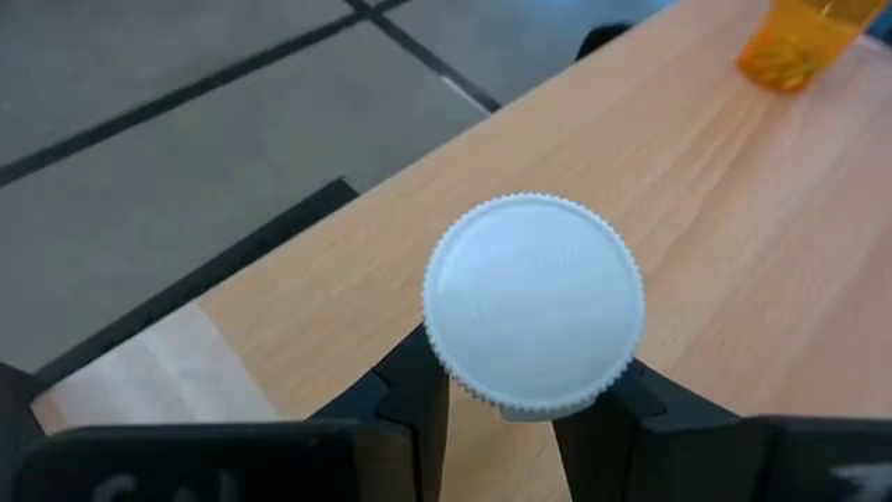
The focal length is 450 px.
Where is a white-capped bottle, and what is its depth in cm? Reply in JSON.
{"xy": [531, 303], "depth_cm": 6.4}
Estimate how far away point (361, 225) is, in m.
0.166
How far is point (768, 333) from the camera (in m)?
0.157
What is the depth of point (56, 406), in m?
0.126
